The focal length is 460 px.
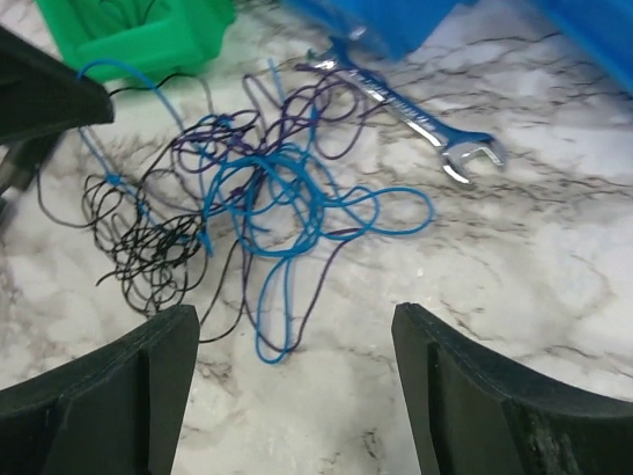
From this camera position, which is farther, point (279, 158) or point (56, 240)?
point (56, 240)

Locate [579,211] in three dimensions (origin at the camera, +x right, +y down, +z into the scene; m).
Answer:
(0.119, -0.012, 0.205)

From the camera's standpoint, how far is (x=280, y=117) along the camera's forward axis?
29.5 cm

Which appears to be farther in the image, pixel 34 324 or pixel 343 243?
pixel 34 324

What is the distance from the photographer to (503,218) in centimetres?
21.8

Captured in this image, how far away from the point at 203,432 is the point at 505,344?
161 millimetres

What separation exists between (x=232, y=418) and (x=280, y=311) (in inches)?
2.44

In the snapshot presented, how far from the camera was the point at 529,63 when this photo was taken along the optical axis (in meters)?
0.241

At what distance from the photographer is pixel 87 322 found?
301 mm

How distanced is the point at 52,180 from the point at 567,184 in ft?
1.214

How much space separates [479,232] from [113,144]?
28.2 centimetres

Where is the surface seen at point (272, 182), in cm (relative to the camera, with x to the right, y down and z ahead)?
(-2.7, -3.3, 28.0)

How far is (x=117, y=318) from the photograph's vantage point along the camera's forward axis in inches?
11.47

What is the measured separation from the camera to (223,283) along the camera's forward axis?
26.8 cm

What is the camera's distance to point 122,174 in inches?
13.33

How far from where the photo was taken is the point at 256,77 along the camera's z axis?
0.318 metres

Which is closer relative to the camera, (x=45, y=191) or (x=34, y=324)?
(x=34, y=324)

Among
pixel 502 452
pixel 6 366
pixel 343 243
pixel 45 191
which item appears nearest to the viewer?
pixel 502 452

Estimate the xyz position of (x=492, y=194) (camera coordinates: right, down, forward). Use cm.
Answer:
(8.6, -2.1, 22.4)

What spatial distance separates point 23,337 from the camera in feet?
1.051

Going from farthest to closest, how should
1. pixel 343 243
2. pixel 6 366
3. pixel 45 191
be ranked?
pixel 45 191 → pixel 6 366 → pixel 343 243

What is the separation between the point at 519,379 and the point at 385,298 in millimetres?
144

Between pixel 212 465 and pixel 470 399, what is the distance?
194mm
